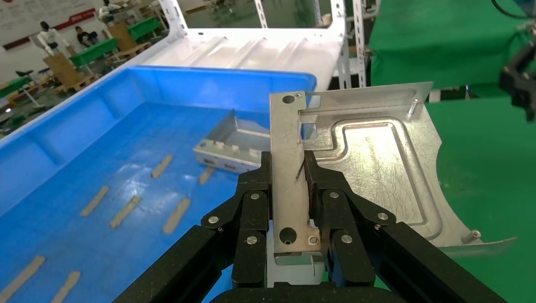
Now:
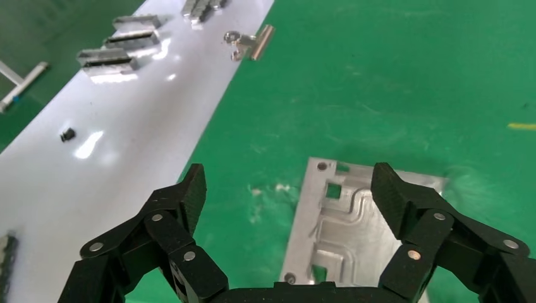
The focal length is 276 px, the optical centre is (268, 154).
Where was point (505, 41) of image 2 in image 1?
out of view
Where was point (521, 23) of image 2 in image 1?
out of view
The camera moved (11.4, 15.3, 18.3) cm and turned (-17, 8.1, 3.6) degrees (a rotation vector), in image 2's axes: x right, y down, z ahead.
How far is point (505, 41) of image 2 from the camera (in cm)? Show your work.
Same point in image 1: out of view, so can't triangulate
Estimated depth ≈ 31.6 cm
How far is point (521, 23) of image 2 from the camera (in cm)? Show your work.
Same point in image 1: out of view, so can't triangulate
Estimated depth ≈ 32.6 cm
